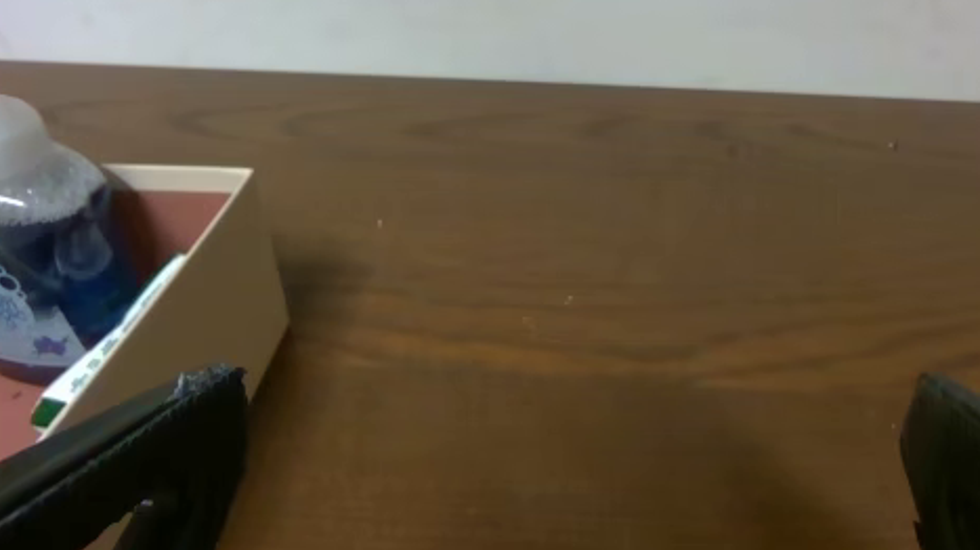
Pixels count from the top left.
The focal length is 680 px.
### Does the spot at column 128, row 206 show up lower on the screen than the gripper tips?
no

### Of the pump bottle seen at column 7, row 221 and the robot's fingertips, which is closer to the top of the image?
the pump bottle seen at column 7, row 221

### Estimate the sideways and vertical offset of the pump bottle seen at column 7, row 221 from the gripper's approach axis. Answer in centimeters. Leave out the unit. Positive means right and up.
-21.0, -4.9

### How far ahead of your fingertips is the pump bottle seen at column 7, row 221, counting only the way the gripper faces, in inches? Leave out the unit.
5.9

